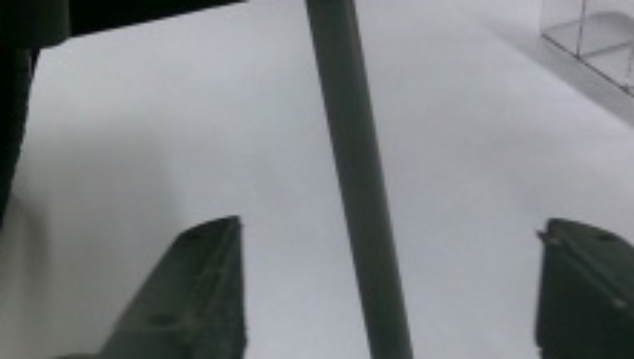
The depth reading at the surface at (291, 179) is 11.8 inches.
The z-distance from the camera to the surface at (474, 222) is 10.1 inches.
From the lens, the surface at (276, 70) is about 15.6 inches away.
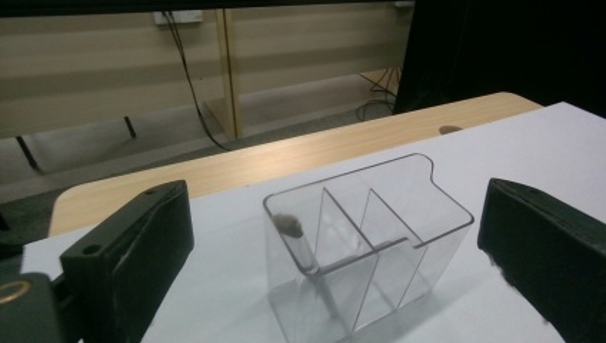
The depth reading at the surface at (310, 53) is 61.1 inches.
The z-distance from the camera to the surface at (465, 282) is 10.3 inches.
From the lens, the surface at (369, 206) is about 9.0 inches away.
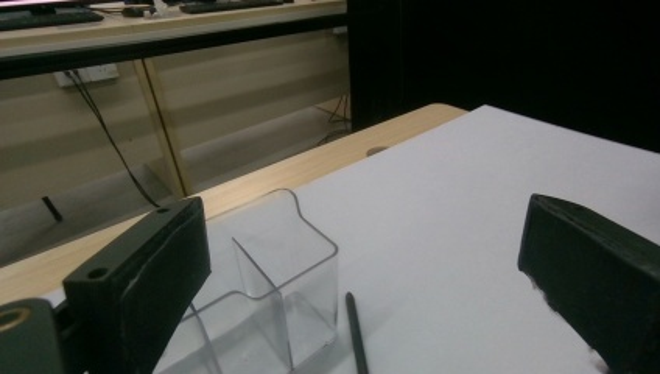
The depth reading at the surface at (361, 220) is 14.0 inches.
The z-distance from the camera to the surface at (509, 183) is 16.1 inches.
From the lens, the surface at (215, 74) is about 55.4 inches away.
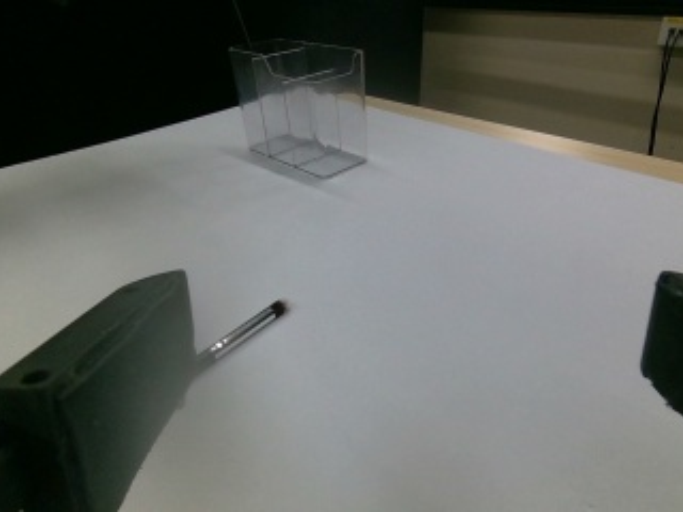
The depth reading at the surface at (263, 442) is 7.8 inches.
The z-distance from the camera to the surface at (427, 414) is 7.9 inches.
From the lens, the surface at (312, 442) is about 7.7 inches away.
